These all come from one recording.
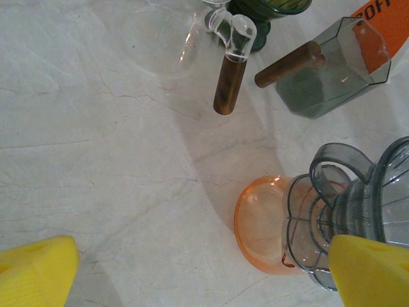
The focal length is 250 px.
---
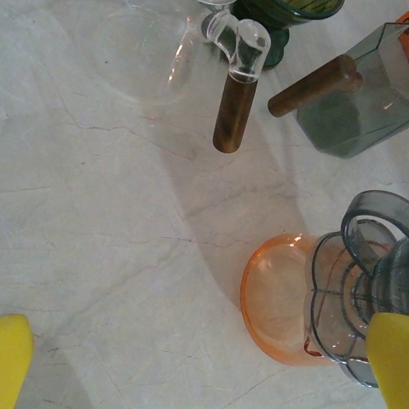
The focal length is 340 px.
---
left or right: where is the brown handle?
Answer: right
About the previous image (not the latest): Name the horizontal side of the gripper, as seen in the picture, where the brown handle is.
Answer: right
